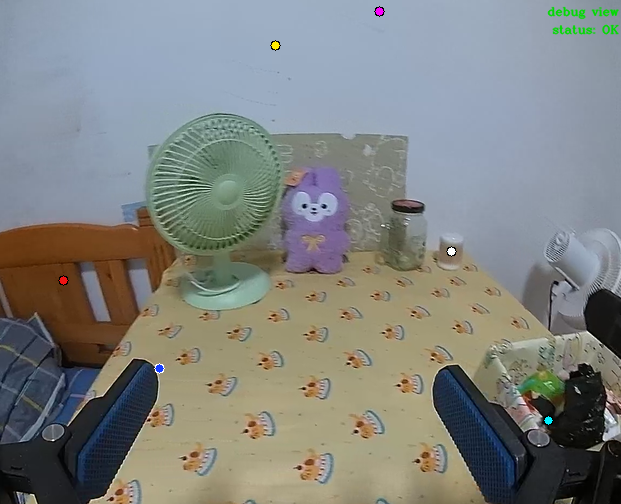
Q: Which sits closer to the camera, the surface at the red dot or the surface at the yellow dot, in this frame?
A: the surface at the yellow dot
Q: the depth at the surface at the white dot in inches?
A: 27.0 inches
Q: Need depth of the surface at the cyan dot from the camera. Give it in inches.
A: 8.7 inches
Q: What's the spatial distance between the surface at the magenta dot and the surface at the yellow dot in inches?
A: 9.9 inches
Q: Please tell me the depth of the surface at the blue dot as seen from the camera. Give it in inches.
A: 15.9 inches
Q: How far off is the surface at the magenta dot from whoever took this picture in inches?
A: 23.6 inches
